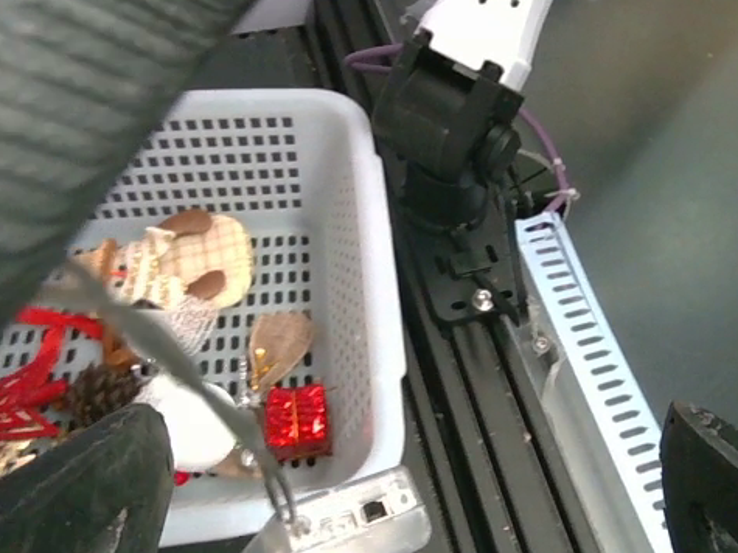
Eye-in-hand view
To bring the brown pine cone to the horizontal middle of the image, push it to the right.
The basket at (283, 162), compared to the brown pine cone, appears on the right side in the image.
Vertical direction in the photo, the basket at (283, 162) to the brown pine cone: down.
